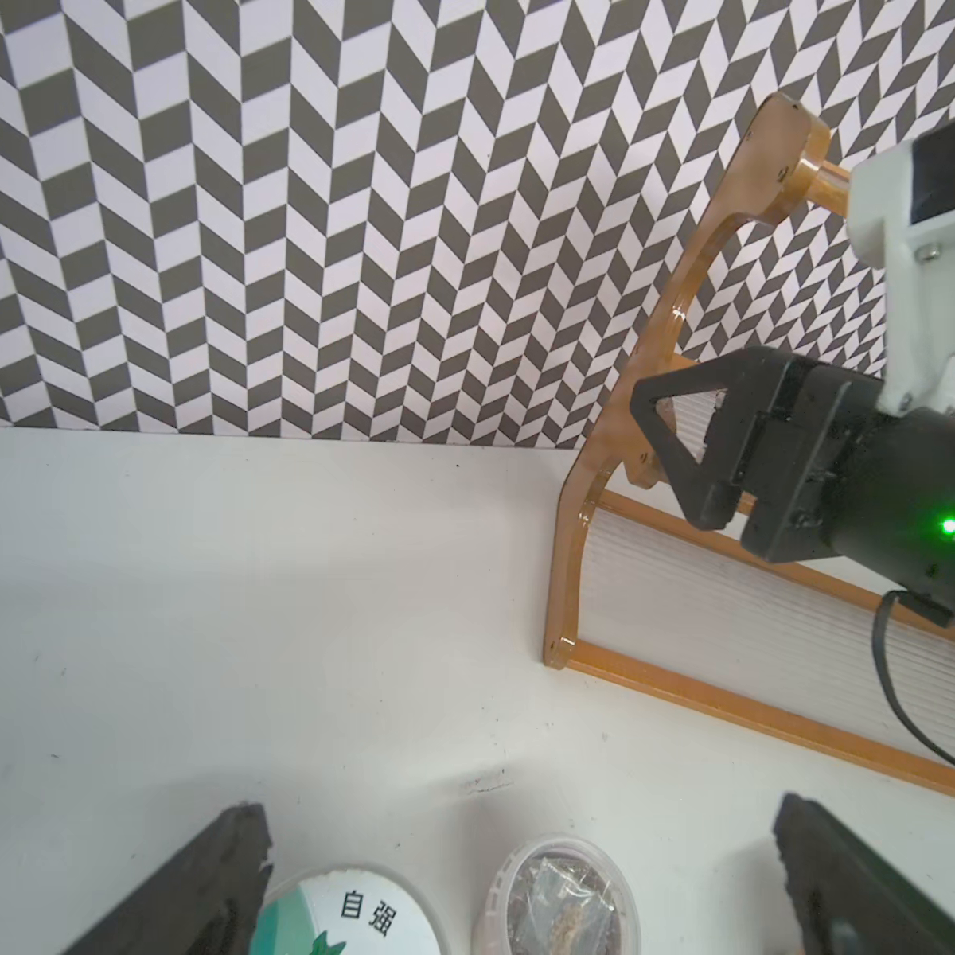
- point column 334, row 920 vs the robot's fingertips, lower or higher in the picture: Lower.
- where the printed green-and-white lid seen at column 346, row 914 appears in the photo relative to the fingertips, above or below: Below.
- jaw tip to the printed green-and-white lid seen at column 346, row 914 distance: 13.8 centimeters.
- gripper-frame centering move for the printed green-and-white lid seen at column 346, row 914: 5.1 centimeters left / 11.9 centimeters down.
